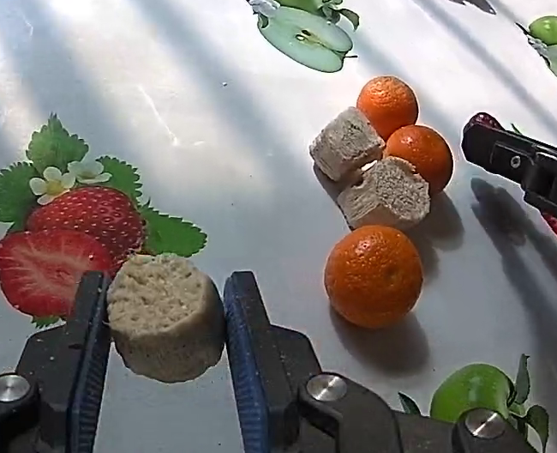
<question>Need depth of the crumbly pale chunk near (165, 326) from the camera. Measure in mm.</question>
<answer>Around 107mm</answer>
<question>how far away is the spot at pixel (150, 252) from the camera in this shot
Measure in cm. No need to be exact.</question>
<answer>Around 18cm</answer>
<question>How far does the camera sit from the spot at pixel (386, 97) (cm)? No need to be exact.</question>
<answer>Around 24cm</answer>
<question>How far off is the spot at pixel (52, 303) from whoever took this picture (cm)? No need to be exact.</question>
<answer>Around 16cm</answer>
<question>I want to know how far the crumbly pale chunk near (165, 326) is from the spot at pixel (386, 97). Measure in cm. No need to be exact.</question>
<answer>Around 17cm</answer>
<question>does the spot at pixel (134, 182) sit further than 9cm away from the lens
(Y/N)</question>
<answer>Y</answer>
